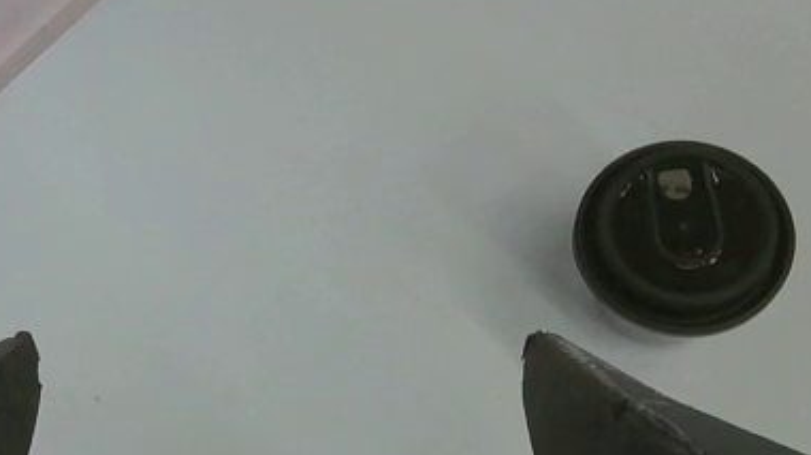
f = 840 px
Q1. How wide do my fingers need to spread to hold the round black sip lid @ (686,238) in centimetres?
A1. 8.8 centimetres.

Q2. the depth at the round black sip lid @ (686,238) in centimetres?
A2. 35.8 centimetres.

